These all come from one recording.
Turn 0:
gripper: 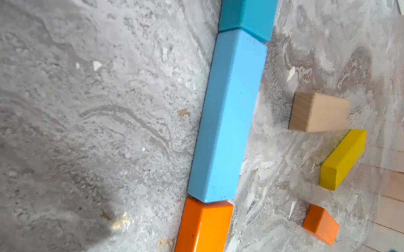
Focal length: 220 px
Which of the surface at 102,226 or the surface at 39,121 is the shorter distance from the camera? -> the surface at 39,121
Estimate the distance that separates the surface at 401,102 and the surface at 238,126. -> 543mm
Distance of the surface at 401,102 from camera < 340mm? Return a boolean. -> false
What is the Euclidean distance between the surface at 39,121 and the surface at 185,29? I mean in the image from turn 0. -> 77mm
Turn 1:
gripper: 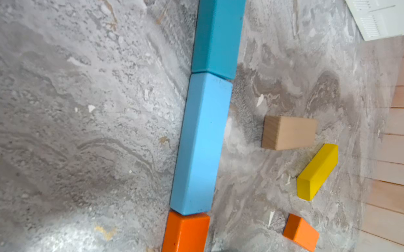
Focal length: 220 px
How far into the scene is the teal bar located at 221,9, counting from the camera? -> 143mm
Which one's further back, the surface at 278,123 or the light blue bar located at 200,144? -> the surface at 278,123
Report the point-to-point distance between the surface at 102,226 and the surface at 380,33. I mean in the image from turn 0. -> 389mm
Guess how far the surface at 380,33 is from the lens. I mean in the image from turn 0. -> 338mm
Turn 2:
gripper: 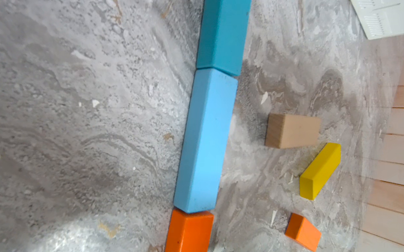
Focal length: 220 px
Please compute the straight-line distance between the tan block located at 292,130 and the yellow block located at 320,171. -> 109mm
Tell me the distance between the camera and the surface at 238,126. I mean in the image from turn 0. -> 129mm
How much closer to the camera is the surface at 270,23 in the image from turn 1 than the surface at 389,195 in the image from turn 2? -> 446mm
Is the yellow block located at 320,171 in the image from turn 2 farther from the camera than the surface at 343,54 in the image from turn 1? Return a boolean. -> false
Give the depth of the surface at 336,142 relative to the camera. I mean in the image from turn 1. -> 396mm
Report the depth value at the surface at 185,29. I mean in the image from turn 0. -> 110mm
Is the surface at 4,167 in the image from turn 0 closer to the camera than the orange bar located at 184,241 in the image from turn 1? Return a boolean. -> true
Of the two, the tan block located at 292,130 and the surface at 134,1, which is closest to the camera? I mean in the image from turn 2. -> the surface at 134,1
